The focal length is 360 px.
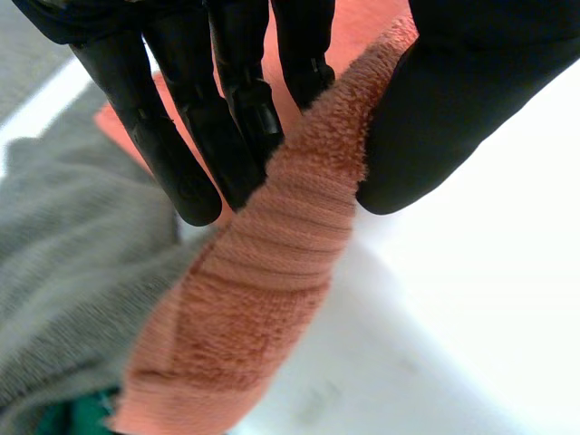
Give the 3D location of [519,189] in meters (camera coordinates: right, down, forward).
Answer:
(0.137, -0.018, 0.212)

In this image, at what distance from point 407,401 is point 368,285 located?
0.205ft

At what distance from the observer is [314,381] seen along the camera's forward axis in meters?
0.193

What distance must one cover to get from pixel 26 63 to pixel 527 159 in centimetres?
60.2

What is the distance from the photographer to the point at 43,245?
0.224m

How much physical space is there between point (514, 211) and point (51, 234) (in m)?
0.287

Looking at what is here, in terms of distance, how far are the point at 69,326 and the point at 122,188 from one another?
0.098 metres

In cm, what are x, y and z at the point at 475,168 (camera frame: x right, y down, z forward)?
(11.5, -3.3, 22.1)

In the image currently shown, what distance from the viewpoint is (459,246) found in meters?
0.206

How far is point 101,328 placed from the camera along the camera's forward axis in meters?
0.187

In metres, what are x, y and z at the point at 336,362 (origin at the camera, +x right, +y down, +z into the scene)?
(0.025, 0.078, 0.194)

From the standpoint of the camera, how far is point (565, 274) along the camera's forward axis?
0.191 m

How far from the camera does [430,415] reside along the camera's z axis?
0.580ft

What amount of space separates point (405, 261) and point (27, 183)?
269 mm

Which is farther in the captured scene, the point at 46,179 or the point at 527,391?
the point at 46,179

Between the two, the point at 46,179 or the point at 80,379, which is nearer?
the point at 80,379

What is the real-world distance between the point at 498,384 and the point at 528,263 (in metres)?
0.068

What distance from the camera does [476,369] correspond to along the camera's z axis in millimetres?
182

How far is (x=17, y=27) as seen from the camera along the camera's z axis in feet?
1.514

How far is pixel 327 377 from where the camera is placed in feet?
0.630
